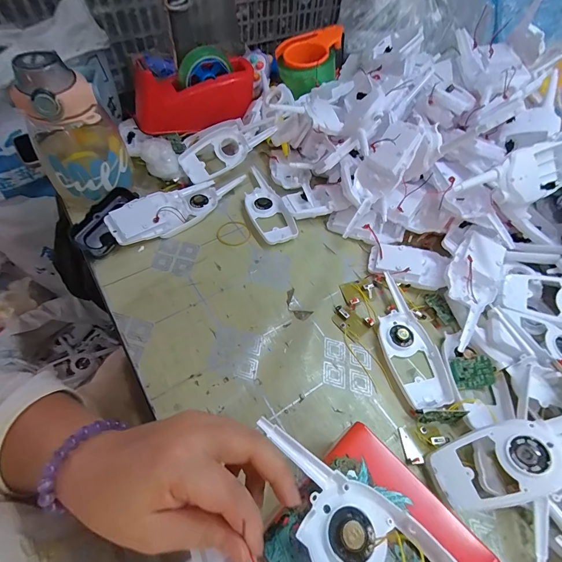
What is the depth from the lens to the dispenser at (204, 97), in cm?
54.8
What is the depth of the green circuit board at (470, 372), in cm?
35.8
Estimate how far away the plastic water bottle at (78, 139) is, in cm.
42.1
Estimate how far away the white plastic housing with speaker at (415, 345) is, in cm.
38.2
